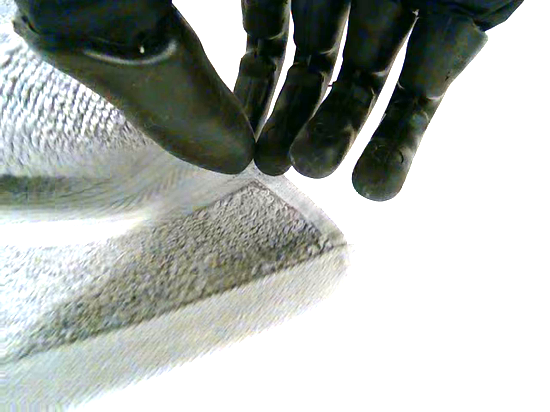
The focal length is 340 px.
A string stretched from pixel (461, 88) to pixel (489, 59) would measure four centimetres.
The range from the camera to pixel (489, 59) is forty-two centimetres.
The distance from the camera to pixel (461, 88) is forty-four centimetres.
